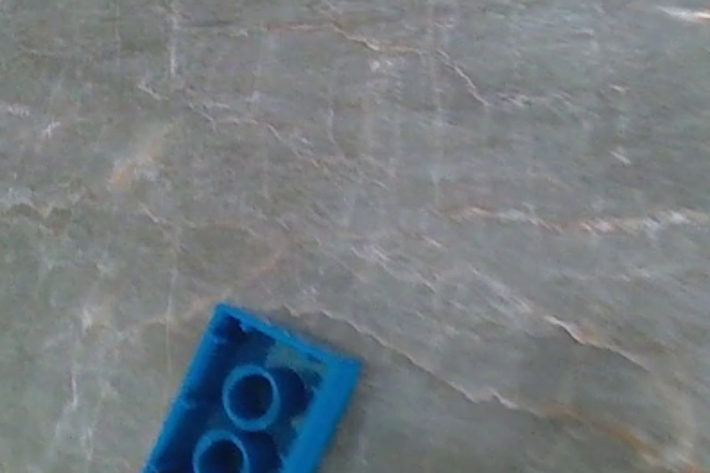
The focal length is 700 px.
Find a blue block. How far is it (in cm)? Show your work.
Position in the image: (264, 398)
Endpoints: (173, 403), (316, 468)
Apparent size = √((316 − 173)² + (468 − 403)²) = 157 px
True size ≈ 3.5 cm
Depth = focal length × true size ÷ apparent size = 700 × 3.5 ÷ 157 = 15.6 cm
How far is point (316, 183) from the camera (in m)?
0.18
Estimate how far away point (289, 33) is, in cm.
19.0
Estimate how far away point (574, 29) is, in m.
0.17
